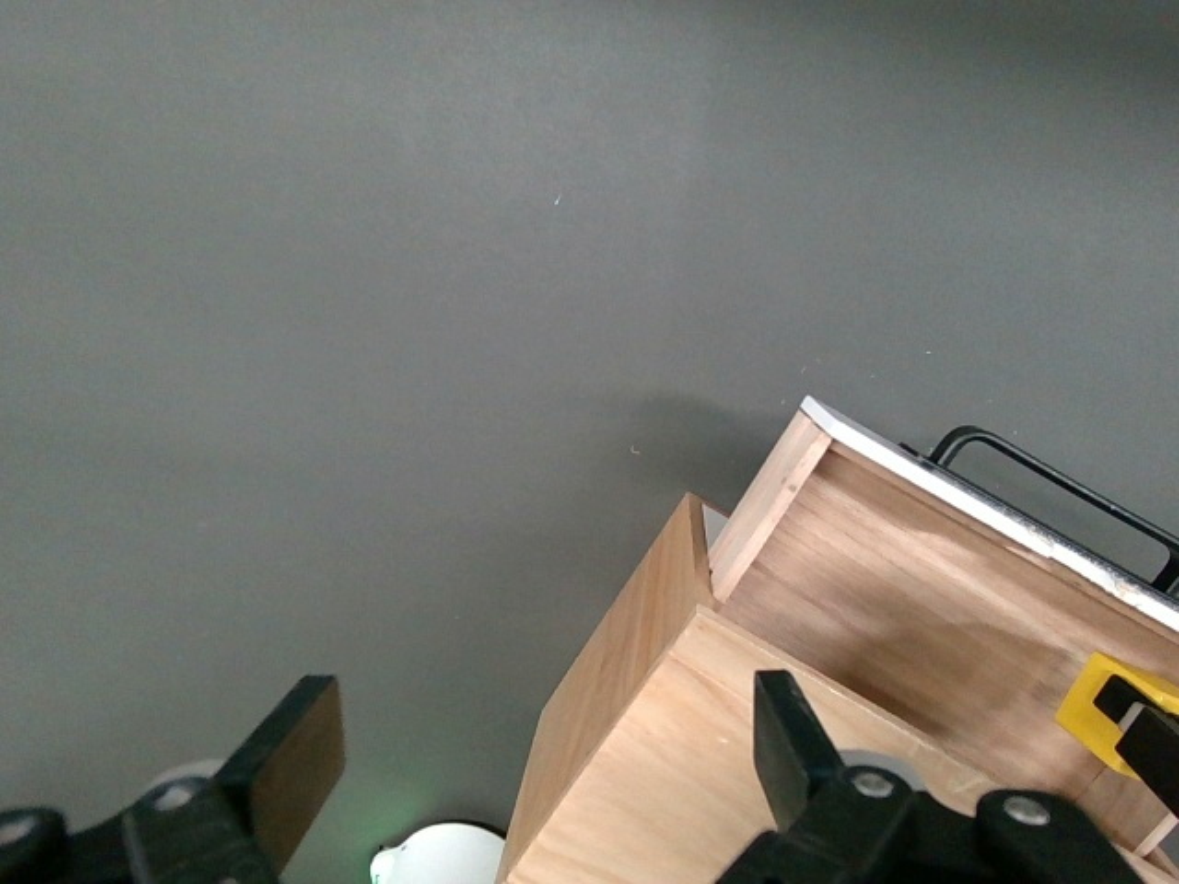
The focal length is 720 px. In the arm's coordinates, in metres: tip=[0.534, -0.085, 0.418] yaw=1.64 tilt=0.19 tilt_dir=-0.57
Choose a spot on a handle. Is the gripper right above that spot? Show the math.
Handle: pixel (960, 437)
Spot straight below the gripper: (641, 402)
Error right in the picture ≈ 0.189 m
Error up in the picture ≈ 0.008 m (measured in the arm's xy plane; from this camera angle, the point appears below the landing spot)
Picture right, in the arm's axes = (cos(yaw), sin(yaw)) = (cos(1.64), sin(1.64)) = (-0.069, 0.998)
Picture up, in the arm's axes = (-sin(yaw), cos(yaw)) = (-0.998, -0.069)
Move = error right * picture right + error up * picture up = 0.189 * (-0.069, 0.998) + 0.008 * (-0.998, -0.069) = (-0.021, 0.188) m
New position = tip + move = (0.534, -0.085) + (-0.021, 0.188) = (0.513, 0.103) m
Length of the move = sqrt((-0.021)^2 + 0.188^2) = 0.189 m
Lined up (within 0.02 m)? 0.189 >= 0.02, so no
